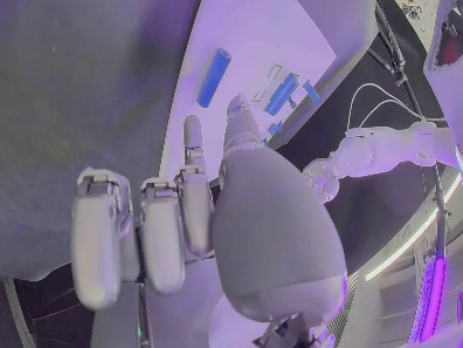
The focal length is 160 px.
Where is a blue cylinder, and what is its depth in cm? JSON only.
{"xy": [220, 61], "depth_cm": 12.4}
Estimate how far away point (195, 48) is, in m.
0.114
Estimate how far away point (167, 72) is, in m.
0.121
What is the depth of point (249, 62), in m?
0.165
